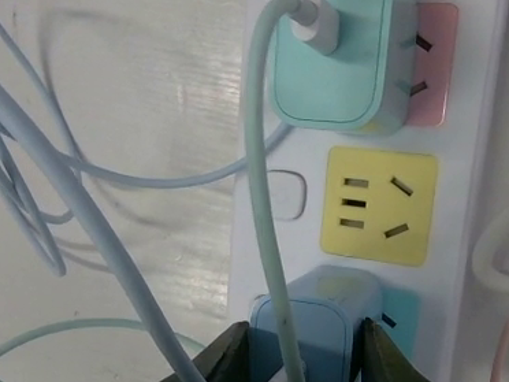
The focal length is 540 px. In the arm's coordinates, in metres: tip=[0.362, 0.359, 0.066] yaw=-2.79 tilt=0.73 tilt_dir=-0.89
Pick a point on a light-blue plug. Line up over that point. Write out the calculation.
Light-blue plug: pixel (315, 322)
Where the gripper would land: (306, 337)
Gap right in the image ≈ 0.008 m
Gap up in the image ≈ 0.010 m
Image right, in the arm's axes = (cos(yaw), sin(yaw)) = (cos(-2.79), sin(-2.79)) = (-0.939, -0.344)
Image up, in the arm's axes = (-sin(yaw), cos(yaw)) = (0.344, -0.939)
Move = gap right · image right + gap up · image up = 0.008 · (-0.939, -0.344) + 0.010 · (0.344, -0.939) = (-0.004, -0.012) m
Goal = tip + move = (0.362, 0.359) + (-0.004, -0.012) = (0.358, 0.347) m
Length of the move = √((-0.004)² + (-0.012)²) = 0.013 m
Lined up before moving (within 0.02 m)? 0.013 < 0.02, so yes
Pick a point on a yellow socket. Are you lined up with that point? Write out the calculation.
Yellow socket: pixel (379, 206)
Where the gripper would land: (306, 337)
Gap right in the image ≈ 0.015 m
Gap up in the image ≈ 0.034 m
Image right, in the arm's axes = (cos(yaw), sin(yaw)) = (cos(-2.79), sin(-2.79)) = (-0.939, -0.344)
Image up, in the arm's axes = (-sin(yaw), cos(yaw)) = (0.344, -0.939)
Move = gap right · image right + gap up · image up = 0.015 · (-0.939, -0.344) + 0.034 · (0.344, -0.939) = (-0.002, -0.037) m
Goal = tip + move = (0.362, 0.359) + (-0.002, -0.037) = (0.360, 0.322) m
Length of the move = √((-0.002)² + (-0.037)²) = 0.037 m
Lined up (within 0.02 m)? 0.037 ≥ 0.02, so no
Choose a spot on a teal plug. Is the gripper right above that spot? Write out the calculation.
Teal plug: pixel (345, 86)
Where the gripper would land: (306, 337)
Gap right in the image ≈ 0.014 m
Gap up in the image ≈ 0.064 m
Image right, in the arm's axes = (cos(yaw), sin(yaw)) = (cos(-2.79), sin(-2.79)) = (-0.939, -0.344)
Image up, in the arm's axes = (-sin(yaw), cos(yaw)) = (0.344, -0.939)
Move = gap right · image right + gap up · image up = 0.014 · (-0.939, -0.344) + 0.064 · (0.344, -0.939) = (0.009, -0.065) m
Goal = tip + move = (0.362, 0.359) + (0.009, -0.065) = (0.371, 0.294) m
Length of the move = √(0.009² + (-0.065)²) = 0.066 m
Lined up (within 0.02 m)? 0.066 ≥ 0.02, so no
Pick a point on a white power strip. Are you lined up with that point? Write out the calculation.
White power strip: pixel (463, 226)
Where the gripper would land: (306, 337)
Gap right in the image ≈ 0.039 m
Gap up in the image ≈ 0.028 m
Image right, in the arm's axes = (cos(yaw), sin(yaw)) = (cos(-2.79), sin(-2.79)) = (-0.939, -0.344)
Image up, in the arm's axes = (-sin(yaw), cos(yaw)) = (0.344, -0.939)
Move = gap right · image right + gap up · image up = 0.039 · (-0.939, -0.344) + 0.028 · (0.344, -0.939) = (-0.027, -0.040) m
Goal = tip + move = (0.362, 0.359) + (-0.027, -0.040) = (0.335, 0.319) m
Length of the move = √((-0.027)² + (-0.040)²) = 0.048 m
Lined up (within 0.02 m)? 0.048 ≥ 0.02, so no
